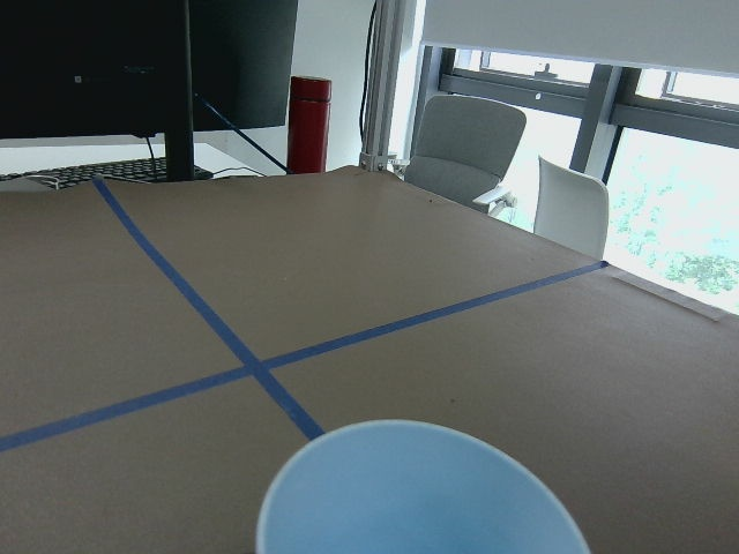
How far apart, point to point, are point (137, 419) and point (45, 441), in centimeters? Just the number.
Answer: 4.1
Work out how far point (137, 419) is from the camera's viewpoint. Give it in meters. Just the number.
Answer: 0.270
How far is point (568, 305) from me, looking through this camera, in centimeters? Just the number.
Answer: 46.4
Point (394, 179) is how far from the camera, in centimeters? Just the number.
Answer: 81.5
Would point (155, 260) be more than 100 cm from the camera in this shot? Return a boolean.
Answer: false
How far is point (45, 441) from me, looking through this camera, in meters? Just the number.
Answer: 0.249
